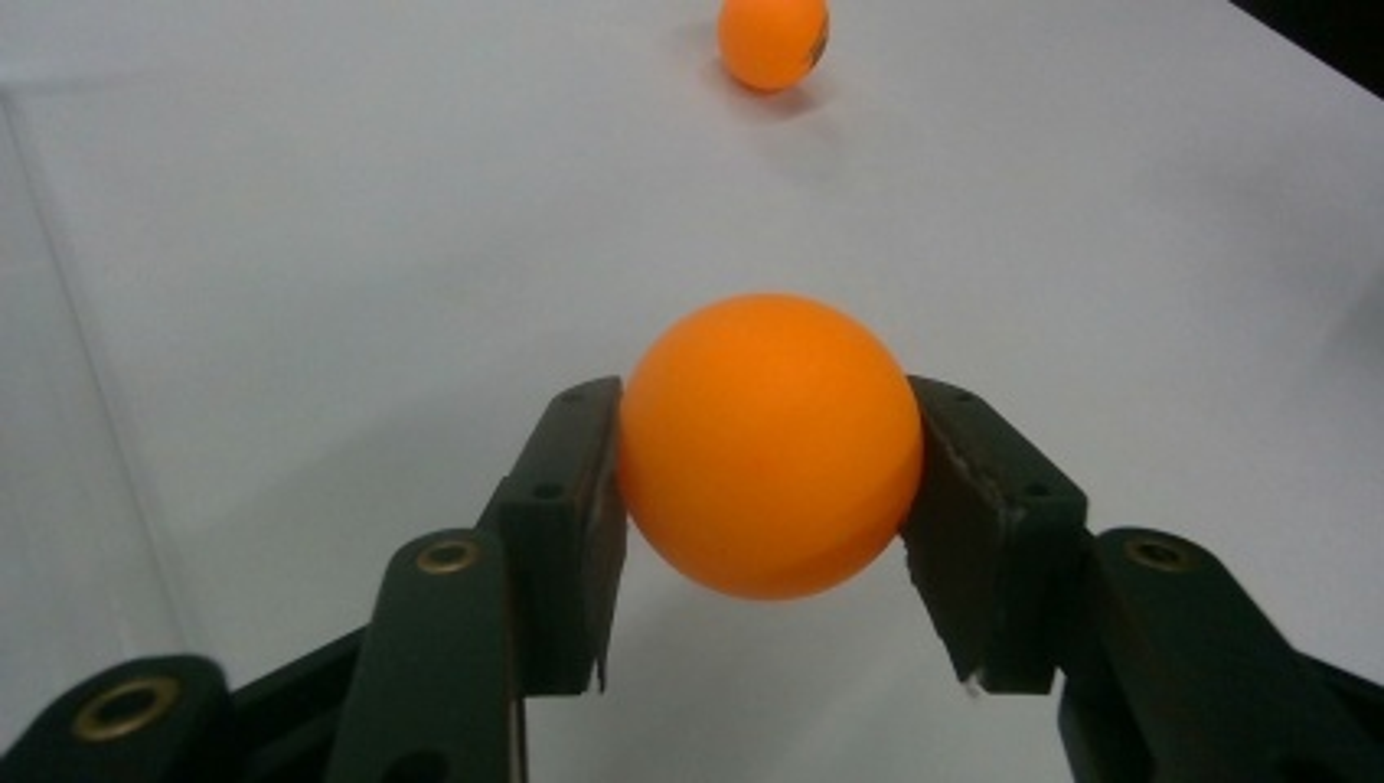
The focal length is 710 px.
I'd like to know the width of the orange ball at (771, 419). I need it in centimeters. ~3.5 centimeters.
